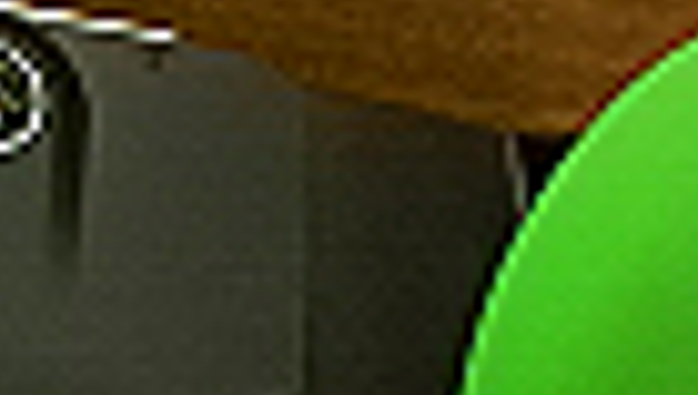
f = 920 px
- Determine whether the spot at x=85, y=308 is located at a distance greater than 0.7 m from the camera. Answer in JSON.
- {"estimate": false}
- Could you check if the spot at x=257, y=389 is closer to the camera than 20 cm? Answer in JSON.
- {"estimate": false}
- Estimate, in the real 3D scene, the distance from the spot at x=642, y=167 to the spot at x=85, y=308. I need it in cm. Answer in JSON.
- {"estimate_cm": 35.9}
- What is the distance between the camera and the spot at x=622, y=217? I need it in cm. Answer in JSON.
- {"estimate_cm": 12.5}
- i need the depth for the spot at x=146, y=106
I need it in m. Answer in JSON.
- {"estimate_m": 0.483}
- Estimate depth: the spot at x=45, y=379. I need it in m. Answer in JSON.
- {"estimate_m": 0.423}
